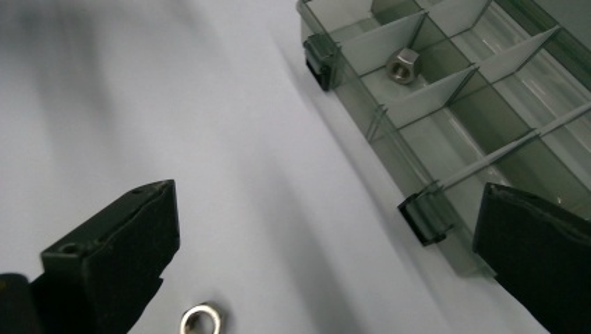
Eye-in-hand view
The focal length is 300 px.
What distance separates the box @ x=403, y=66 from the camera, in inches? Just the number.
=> 8.0
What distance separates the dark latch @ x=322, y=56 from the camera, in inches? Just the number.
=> 7.2
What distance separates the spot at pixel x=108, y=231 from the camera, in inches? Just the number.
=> 2.4
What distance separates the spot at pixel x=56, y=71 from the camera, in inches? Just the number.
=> 8.9
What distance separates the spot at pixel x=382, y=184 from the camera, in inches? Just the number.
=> 7.4
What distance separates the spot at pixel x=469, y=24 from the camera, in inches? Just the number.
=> 8.9
